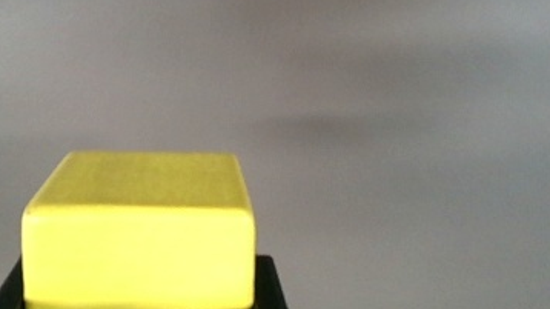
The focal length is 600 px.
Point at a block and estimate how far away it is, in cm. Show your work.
Pixel: (135, 239)
Edges: (25, 286), (252, 286)
Span in pixels = 252 − 25 = 227 px
True span ≈ 4.9 cm
Distance = focal length × true span ÷ span in pixels = 600 × 4.9 ÷ 227 = 13.0 cm
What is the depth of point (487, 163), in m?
0.346
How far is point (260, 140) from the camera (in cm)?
34.5
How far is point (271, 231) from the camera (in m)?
0.352
